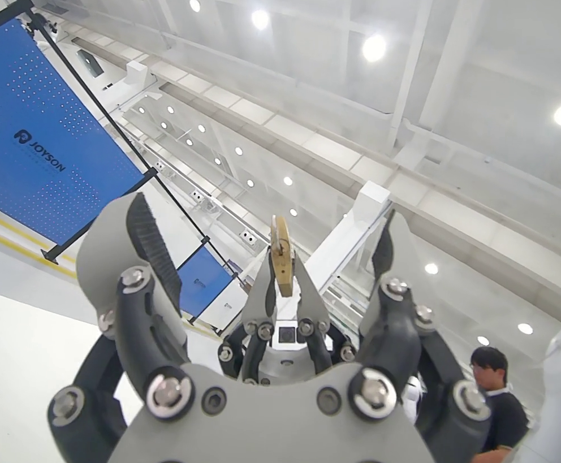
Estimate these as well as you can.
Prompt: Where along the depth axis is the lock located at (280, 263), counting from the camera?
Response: Depth: 17.4 cm.

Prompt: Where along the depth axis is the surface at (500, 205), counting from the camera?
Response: Depth: 409.4 cm.

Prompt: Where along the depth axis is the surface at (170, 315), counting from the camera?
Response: Depth: 10.2 cm.

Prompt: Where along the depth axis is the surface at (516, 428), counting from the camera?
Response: Depth: 106.9 cm.

